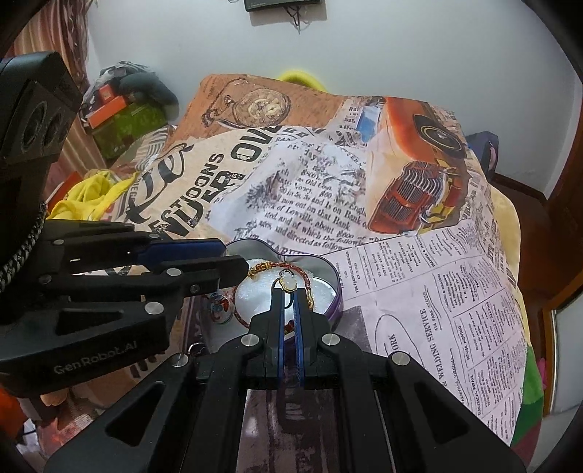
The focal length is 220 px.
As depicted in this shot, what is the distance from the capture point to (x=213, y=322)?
144mm

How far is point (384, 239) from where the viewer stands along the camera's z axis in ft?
0.632

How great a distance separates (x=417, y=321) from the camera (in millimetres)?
137

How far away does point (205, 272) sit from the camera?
107 mm

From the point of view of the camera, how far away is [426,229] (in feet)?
0.645

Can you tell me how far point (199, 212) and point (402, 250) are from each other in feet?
0.664

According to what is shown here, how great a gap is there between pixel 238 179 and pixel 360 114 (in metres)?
0.436

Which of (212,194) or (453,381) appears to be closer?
(453,381)

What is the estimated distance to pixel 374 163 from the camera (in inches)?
9.64

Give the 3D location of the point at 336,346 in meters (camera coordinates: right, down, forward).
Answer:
(0.019, 0.038, 0.073)

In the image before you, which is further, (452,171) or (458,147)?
(458,147)

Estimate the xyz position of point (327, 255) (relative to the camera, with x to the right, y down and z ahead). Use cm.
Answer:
(3.7, 1.3, 19.3)

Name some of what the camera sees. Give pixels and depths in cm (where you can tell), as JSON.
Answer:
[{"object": "small round charm", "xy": [220, 306], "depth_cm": 15.2}, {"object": "heart-shaped purple tin", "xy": [337, 291], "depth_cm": 13.7}, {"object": "red-and-gold braided bracelet", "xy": [304, 278]}]

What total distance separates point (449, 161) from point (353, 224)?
12.38 inches

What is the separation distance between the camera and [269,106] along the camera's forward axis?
0.442 meters

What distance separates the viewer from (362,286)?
0.168 metres

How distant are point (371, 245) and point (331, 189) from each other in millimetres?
72

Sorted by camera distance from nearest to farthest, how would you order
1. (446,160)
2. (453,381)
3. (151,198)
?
(453,381) < (151,198) < (446,160)
